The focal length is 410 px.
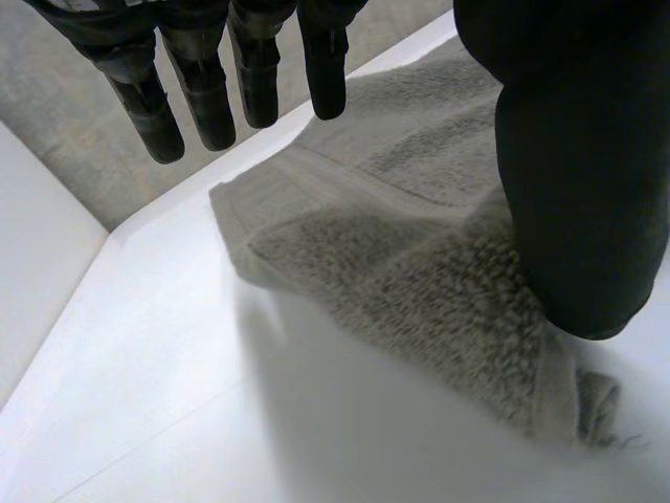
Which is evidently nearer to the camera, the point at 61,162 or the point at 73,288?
the point at 73,288

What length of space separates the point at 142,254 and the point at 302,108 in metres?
0.337

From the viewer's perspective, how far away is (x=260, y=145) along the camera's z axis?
0.565 metres

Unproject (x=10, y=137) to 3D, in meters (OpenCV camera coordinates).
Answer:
(-0.434, -0.156, 0.544)

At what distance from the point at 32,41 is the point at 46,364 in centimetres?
45.1

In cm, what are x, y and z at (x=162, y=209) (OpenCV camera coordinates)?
(-23.8, -6.3, 56.3)

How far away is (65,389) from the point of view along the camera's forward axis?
278 millimetres

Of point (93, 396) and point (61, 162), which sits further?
point (61, 162)

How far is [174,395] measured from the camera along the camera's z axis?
0.213m

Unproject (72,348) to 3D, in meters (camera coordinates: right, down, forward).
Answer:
(-0.211, 0.075, 0.326)

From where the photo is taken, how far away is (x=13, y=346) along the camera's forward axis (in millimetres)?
352

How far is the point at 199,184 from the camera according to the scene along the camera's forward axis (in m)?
0.560

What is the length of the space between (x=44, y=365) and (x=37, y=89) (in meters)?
0.422

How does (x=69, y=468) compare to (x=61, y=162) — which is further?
(x=61, y=162)

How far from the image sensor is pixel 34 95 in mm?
558

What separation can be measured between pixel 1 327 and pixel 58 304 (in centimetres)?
7.8

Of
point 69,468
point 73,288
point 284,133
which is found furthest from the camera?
point 284,133

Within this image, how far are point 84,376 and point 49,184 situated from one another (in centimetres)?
40.5

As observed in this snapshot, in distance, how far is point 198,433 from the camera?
18.3cm

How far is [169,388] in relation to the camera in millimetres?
220

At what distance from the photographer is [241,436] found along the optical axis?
17.1 cm

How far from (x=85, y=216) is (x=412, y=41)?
0.546 metres

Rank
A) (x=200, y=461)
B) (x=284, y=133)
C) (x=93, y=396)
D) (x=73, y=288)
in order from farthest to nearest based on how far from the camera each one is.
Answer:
(x=284, y=133)
(x=73, y=288)
(x=93, y=396)
(x=200, y=461)
